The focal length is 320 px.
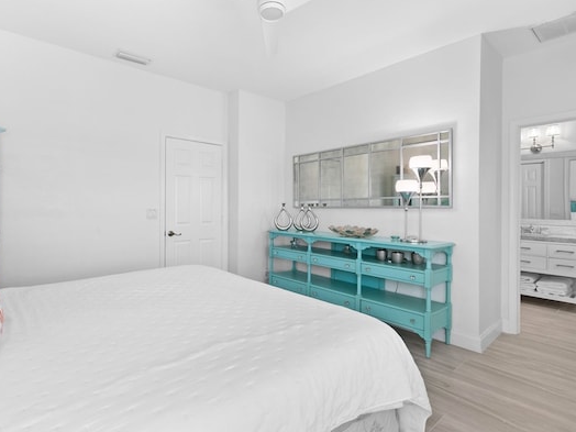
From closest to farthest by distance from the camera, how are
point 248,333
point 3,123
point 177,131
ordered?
1. point 248,333
2. point 3,123
3. point 177,131

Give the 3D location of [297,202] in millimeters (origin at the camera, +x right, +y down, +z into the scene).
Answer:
(118, -187, 4485)

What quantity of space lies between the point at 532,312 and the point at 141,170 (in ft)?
15.7

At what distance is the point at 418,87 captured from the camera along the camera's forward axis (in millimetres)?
3217

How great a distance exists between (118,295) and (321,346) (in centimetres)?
131

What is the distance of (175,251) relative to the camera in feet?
12.3

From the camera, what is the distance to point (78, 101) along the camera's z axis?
3.00 m

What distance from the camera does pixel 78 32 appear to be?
2633 millimetres

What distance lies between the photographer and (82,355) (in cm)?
116

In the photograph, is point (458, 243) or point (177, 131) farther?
point (177, 131)

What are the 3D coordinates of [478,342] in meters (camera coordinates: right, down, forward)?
(1.62, 1.07, 2.87)

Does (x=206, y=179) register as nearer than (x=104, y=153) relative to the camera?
No

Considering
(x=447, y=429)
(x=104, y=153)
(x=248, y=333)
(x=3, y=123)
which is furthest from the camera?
(x=104, y=153)

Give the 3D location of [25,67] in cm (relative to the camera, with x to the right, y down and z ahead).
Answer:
(-234, -132, 270)

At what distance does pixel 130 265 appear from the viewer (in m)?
3.37

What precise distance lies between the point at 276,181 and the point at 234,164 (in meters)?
0.71

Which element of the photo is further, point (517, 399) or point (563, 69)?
point (563, 69)

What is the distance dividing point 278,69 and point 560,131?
396 centimetres

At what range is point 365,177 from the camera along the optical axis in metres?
3.67

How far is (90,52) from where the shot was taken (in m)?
2.99

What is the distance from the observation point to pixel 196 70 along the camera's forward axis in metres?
3.47

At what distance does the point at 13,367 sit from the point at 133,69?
10.5ft

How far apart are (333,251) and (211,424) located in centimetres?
309
